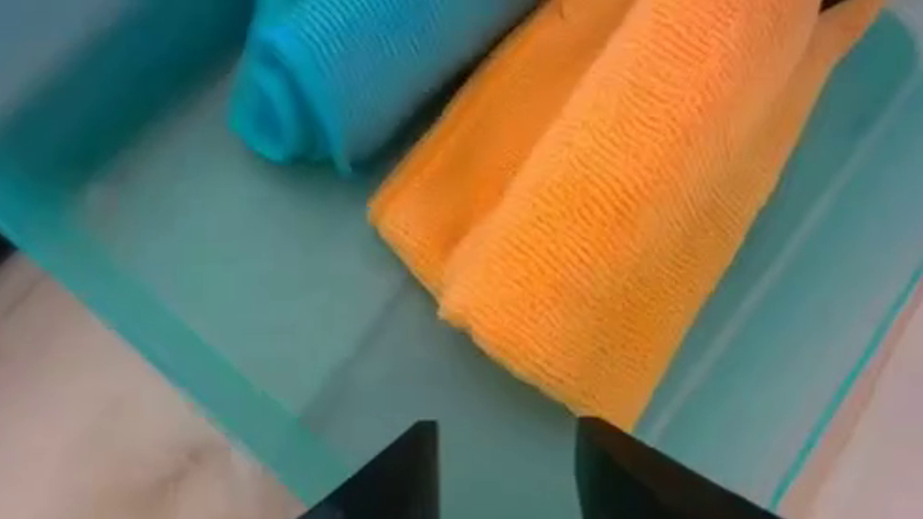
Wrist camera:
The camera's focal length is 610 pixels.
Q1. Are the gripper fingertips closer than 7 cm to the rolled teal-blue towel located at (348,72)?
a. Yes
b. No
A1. b.

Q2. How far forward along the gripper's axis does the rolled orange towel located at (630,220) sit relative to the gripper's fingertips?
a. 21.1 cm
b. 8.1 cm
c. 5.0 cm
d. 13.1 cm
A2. c.

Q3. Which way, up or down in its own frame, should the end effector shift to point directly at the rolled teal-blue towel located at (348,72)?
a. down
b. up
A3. b.

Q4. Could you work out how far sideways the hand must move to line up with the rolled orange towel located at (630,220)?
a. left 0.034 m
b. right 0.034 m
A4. b.

